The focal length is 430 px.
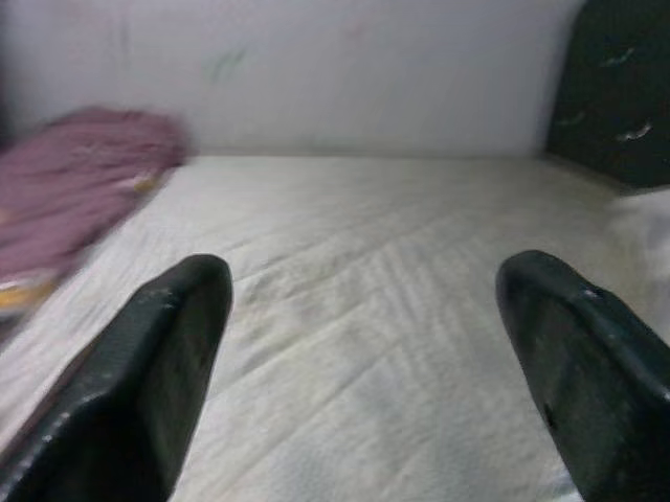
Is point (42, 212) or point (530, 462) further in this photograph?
point (42, 212)

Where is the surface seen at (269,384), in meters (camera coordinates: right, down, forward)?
(-0.078, 0.149, 0.480)

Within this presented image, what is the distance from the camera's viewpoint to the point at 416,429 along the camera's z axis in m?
0.427

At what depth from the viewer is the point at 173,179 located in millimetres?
1147

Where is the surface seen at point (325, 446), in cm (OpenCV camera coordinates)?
(-1.3, 18.5, 40.7)

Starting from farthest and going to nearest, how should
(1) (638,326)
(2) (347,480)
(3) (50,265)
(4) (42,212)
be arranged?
1. (4) (42,212)
2. (3) (50,265)
3. (2) (347,480)
4. (1) (638,326)

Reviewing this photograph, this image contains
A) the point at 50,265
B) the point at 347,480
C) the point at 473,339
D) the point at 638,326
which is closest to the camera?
the point at 638,326

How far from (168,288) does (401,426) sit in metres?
0.404

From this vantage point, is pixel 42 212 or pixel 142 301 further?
pixel 42 212

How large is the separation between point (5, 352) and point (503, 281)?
0.609 m

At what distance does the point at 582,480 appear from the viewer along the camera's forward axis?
0.070 meters

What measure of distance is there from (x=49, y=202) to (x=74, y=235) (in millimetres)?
206

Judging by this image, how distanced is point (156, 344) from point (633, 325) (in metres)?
0.073

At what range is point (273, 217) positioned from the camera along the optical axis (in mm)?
929

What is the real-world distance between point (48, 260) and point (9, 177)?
1.599ft

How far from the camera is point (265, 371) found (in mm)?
497

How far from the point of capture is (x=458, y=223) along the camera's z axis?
93.8cm

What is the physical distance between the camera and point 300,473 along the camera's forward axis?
38.1cm

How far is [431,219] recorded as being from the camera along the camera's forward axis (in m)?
0.950

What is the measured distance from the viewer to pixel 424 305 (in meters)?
0.631

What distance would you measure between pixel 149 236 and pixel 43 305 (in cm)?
26.0

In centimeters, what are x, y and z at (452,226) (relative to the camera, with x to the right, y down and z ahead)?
(24.6, -5.7, 91.7)

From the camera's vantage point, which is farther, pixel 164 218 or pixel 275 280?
pixel 164 218
